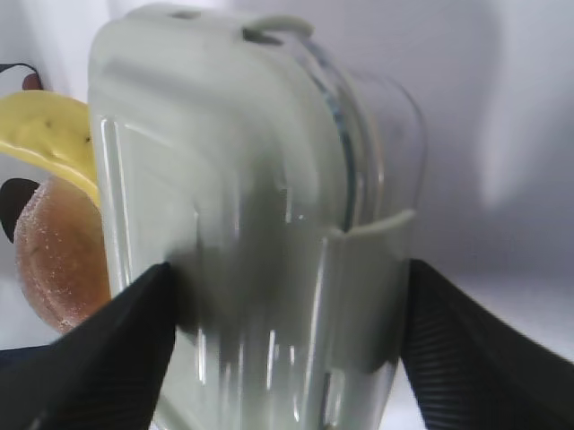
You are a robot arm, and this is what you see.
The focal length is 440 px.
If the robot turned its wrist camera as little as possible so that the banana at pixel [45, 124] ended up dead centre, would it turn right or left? left
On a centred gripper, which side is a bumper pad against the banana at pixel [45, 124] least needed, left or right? right
